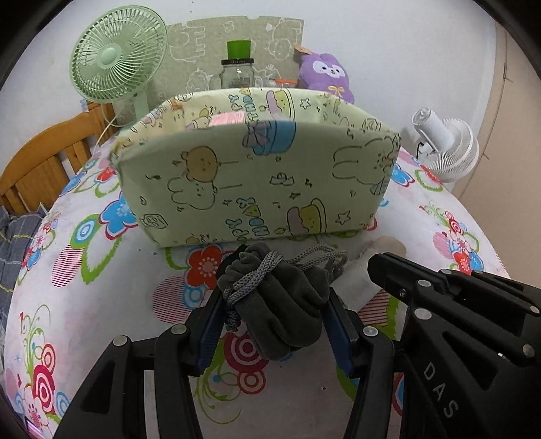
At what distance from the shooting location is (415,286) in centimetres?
7.5

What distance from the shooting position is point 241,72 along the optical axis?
0.34 meters

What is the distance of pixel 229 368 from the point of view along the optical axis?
108 mm

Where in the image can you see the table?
(101,338)

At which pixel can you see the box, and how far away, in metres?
(257, 176), 0.122 metres

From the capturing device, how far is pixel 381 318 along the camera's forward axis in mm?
130

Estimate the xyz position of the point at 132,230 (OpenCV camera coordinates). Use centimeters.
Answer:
(-14.3, -0.6, 17.8)

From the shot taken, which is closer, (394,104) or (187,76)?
(187,76)

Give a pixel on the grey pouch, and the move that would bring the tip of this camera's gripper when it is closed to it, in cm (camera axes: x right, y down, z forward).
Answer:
(284,314), offset (0.6, 0.1, -4.0)

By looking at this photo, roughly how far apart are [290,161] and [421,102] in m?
0.88

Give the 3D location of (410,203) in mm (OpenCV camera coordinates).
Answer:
(178, -42, 223)

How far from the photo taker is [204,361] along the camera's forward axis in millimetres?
67

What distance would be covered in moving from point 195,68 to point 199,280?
56.8 cm

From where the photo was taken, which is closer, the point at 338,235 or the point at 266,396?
the point at 266,396

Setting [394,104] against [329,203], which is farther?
[394,104]

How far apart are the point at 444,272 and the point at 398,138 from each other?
9.2 centimetres

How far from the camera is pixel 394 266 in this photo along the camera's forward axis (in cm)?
10.1

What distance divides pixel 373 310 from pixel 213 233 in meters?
0.13

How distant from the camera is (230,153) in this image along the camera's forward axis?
0.11 metres

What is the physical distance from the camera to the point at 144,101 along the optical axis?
341 millimetres
